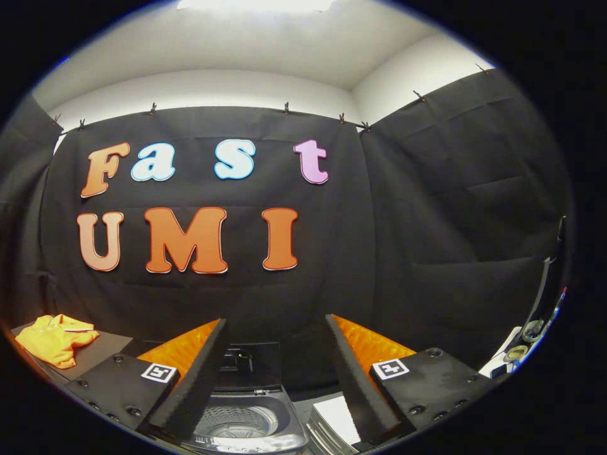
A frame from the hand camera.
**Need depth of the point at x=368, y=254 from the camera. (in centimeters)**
The camera is 113.5 cm from the point at x=368, y=254.

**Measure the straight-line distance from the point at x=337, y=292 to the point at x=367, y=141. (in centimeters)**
Around 113.3 cm.

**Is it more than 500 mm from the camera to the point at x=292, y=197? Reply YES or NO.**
YES

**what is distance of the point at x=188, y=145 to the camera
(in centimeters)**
The camera is 80.8 cm from the point at x=188, y=145.

